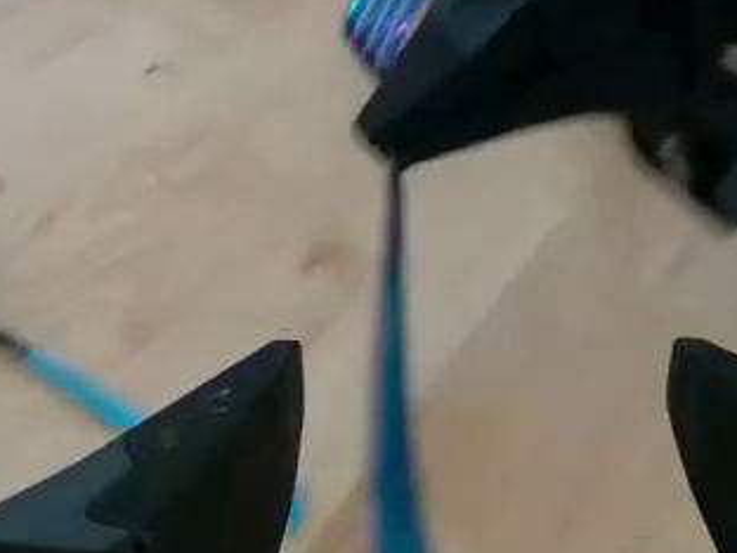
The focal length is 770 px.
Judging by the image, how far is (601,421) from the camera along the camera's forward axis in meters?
0.32

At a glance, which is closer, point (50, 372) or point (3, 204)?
point (50, 372)

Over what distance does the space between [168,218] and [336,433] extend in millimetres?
119

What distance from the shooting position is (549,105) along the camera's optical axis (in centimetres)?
19.9

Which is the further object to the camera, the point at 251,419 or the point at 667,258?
the point at 667,258

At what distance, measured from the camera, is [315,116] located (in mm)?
386

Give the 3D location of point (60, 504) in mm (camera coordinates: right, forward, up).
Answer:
(-25, 65, -19)

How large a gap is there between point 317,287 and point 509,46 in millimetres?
168

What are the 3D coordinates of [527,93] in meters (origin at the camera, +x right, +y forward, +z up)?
(0.042, 0.196, 0.048)

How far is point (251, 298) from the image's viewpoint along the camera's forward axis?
0.32 meters

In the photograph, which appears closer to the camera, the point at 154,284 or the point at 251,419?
the point at 251,419

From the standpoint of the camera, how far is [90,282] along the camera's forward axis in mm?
311

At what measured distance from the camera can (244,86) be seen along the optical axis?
0.39 m

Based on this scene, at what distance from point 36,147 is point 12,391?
0.12 metres

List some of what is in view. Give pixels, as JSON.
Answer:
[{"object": "light-blue fork", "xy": [393, 315]}]

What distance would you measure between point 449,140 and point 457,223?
165mm

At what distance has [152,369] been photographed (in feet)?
0.97

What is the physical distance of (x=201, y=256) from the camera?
328 millimetres
